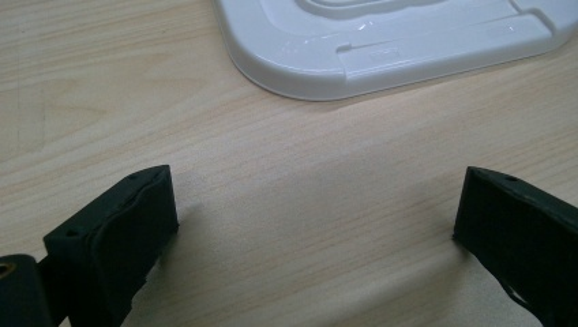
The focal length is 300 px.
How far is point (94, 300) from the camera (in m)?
0.060
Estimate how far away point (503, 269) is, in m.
0.070
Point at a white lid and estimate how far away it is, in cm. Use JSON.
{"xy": [409, 47], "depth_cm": 12.1}
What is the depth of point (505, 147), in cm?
11.1
